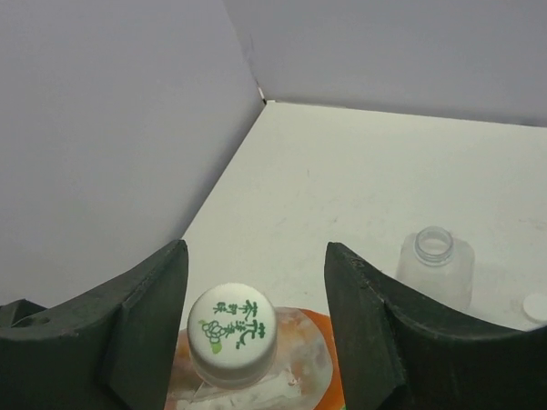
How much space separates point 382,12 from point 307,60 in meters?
0.197

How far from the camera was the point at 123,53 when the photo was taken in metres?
0.612

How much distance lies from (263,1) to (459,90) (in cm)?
40.1

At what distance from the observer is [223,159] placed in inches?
35.36

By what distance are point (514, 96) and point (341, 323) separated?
729 mm

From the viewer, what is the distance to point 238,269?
718mm

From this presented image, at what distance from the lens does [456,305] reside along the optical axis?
16.78 inches

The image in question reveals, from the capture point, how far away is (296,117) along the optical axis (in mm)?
910

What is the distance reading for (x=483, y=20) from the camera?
1.979 ft

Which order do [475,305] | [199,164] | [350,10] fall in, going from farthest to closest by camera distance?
[199,164], [350,10], [475,305]

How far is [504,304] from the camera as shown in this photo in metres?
0.557

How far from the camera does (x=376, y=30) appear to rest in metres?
0.696

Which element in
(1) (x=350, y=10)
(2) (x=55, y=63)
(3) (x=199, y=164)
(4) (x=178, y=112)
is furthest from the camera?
(3) (x=199, y=164)

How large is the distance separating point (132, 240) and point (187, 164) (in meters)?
0.188

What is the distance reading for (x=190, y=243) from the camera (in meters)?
0.788

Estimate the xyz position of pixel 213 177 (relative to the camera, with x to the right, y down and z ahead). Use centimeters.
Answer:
(-13.4, -6.1, 87.5)

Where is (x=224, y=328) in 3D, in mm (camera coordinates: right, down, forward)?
(-15, 38, 120)

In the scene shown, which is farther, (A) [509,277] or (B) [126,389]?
(A) [509,277]

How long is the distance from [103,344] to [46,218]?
573 millimetres

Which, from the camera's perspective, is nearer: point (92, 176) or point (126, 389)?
point (126, 389)

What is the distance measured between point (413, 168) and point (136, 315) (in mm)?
712

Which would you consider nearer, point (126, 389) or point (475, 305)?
point (126, 389)

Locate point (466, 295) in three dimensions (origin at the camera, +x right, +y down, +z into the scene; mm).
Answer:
(205, 96, 425)
